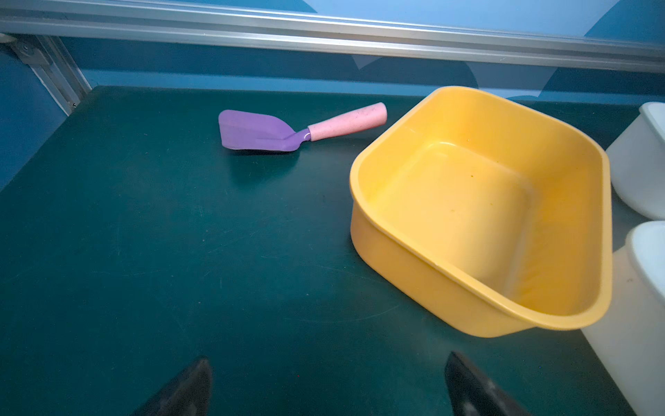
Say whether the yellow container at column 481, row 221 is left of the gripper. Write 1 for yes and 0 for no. 0
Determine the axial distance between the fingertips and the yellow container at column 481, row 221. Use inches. About 5.6 inches.
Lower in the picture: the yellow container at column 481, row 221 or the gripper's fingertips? The gripper's fingertips.
